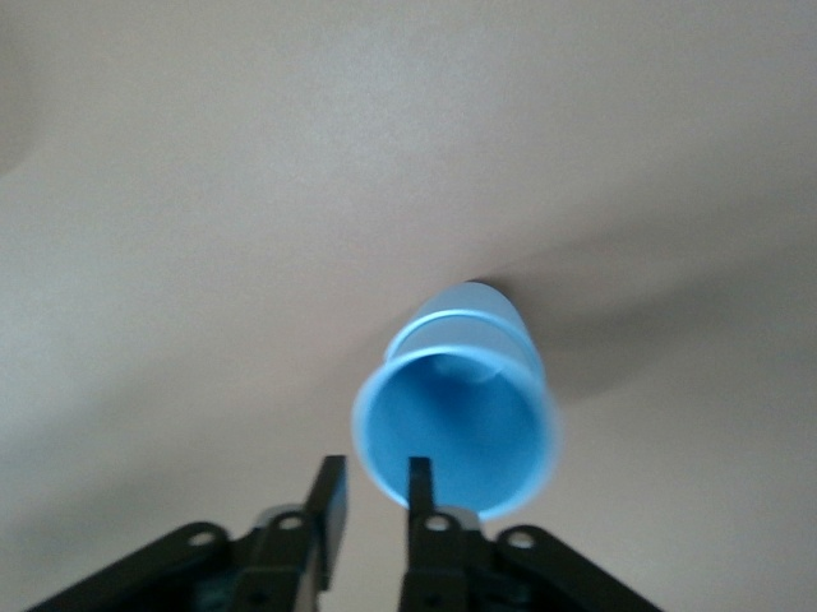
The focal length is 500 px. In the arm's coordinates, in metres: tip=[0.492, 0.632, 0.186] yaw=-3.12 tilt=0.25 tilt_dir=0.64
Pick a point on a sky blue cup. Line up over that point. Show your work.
Sky blue cup: pixel (458, 427)
Going straight down, the gripper lands at: (449, 324)
Error right in the picture ≈ 0.016 m
Error up in the picture ≈ -0.032 m
Picture right, in the arm's axes = (cos(yaw), sin(yaw)) = (cos(-3.12), sin(-3.12)) = (-1.000, -0.022)
Picture up, in the arm's axes = (-sin(yaw), cos(yaw)) = (0.022, -1.000)
Move = error right × picture right + error up × picture up = 0.016 × (-1.000, -0.022) + (-0.032) × (0.022, -1.000) = (-0.017, 0.032) m
New position = tip + move = (0.492, 0.632) + (-0.017, 0.032) = (0.475, 0.664) m
Length of the move = √((-0.017)² + 0.032²) = 0.036 m
Lined up before moving (within 0.02 m)? 0.036 ≥ 0.02, so no
